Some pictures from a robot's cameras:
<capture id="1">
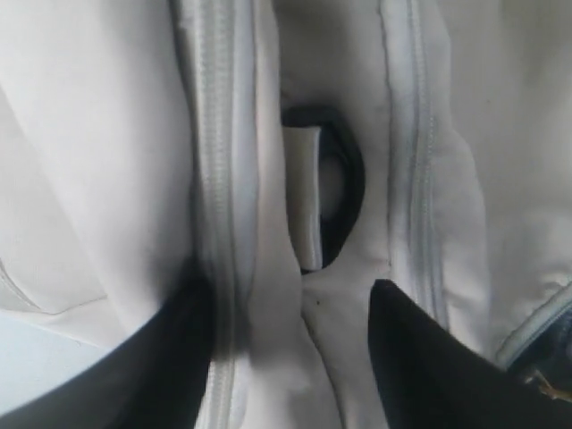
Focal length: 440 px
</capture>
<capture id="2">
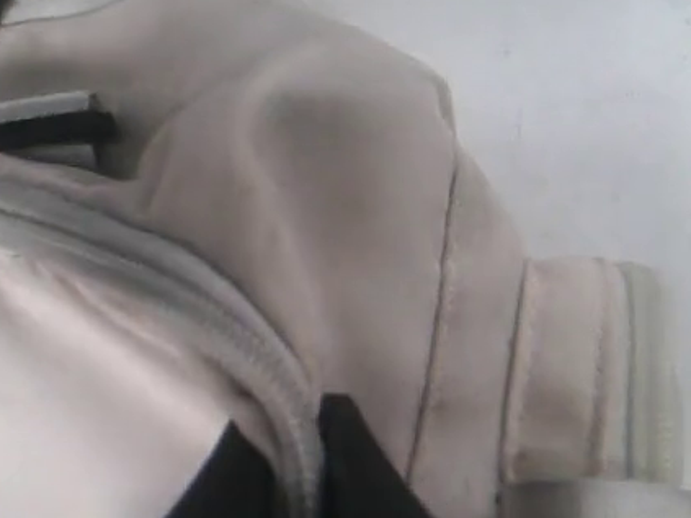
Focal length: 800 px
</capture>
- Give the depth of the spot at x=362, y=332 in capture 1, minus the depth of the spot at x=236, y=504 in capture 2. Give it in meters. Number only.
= 0.086
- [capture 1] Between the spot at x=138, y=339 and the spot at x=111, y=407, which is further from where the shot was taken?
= spot at x=138, y=339
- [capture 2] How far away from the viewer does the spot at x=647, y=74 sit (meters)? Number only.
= 0.313
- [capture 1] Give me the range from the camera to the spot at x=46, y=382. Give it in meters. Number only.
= 0.224
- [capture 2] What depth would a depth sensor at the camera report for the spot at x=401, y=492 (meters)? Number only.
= 0.090
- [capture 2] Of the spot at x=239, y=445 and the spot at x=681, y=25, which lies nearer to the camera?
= spot at x=239, y=445
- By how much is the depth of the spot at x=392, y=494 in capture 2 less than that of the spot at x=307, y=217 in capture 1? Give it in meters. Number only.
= 0.054
